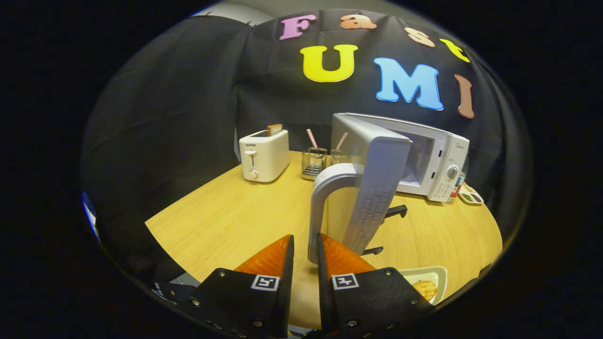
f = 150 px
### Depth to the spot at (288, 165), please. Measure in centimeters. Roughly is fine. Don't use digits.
Sixty-seven centimetres

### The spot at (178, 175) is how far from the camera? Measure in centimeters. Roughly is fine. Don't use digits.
Fifty-eight centimetres

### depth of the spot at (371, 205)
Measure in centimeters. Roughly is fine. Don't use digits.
Eleven centimetres

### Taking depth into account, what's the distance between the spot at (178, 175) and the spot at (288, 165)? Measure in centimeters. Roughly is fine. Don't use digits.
Fifty-seven centimetres

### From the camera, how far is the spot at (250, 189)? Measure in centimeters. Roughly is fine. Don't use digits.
Forty-seven centimetres

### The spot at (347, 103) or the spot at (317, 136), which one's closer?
The spot at (347, 103)

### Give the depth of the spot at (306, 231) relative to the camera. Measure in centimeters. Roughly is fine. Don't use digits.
Thirty centimetres

